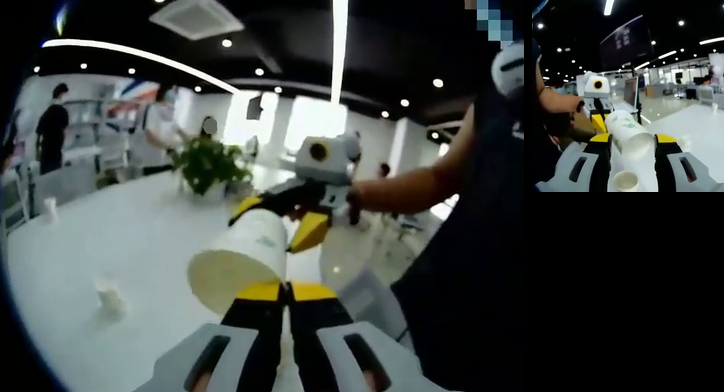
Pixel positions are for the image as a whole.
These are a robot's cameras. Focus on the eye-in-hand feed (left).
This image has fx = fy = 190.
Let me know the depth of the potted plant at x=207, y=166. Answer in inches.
29.8 in

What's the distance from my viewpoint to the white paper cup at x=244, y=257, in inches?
3.8 in

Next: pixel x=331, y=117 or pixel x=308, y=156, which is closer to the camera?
Pixel x=308, y=156

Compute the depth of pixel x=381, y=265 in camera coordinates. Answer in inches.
73.4 in

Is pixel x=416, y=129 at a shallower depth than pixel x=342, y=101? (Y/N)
Y

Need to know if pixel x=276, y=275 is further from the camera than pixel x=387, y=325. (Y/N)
N

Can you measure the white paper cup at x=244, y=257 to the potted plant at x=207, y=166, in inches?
28.1 in

